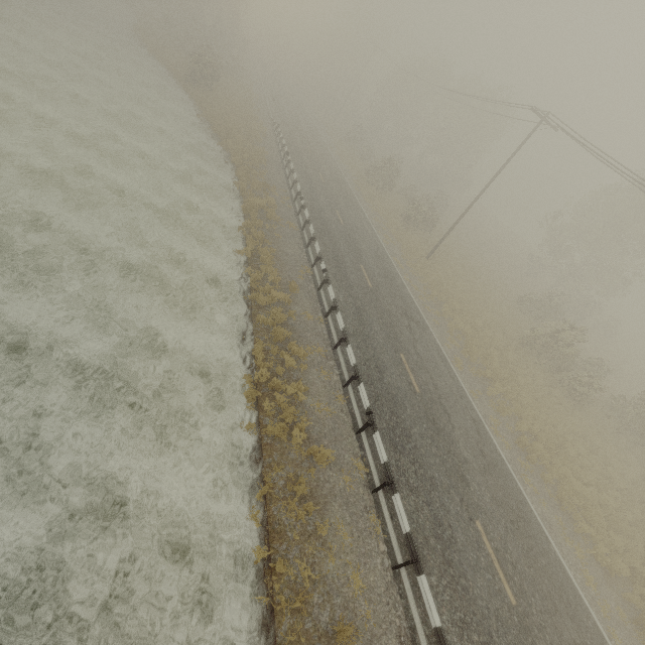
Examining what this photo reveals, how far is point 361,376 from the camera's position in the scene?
543 inches

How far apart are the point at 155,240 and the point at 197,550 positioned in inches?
507

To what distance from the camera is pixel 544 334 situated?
23516mm

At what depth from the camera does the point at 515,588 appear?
397 inches

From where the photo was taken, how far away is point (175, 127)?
25.1 m

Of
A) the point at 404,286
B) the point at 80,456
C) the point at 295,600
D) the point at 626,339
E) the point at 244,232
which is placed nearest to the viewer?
the point at 295,600

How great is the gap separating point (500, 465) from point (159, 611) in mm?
13091

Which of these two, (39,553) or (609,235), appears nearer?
(39,553)

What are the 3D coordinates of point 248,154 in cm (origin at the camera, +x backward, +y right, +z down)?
(-2592, -595, -1349)

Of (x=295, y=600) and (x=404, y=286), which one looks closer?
(x=295, y=600)

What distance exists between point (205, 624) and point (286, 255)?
1536 cm

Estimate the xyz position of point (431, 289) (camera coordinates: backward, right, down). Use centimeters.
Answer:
(-2402, 814, -244)

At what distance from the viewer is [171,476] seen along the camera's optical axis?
885 cm

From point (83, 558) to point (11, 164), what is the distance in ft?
55.4

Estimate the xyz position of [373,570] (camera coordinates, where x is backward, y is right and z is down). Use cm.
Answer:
(-888, 140, 684)

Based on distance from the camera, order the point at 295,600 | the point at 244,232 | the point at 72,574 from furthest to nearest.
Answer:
the point at 244,232 → the point at 295,600 → the point at 72,574

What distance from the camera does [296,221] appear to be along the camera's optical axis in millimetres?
21953

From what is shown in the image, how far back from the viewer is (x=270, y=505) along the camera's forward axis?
9.03 m

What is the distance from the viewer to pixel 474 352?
778 inches

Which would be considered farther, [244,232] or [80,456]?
[244,232]
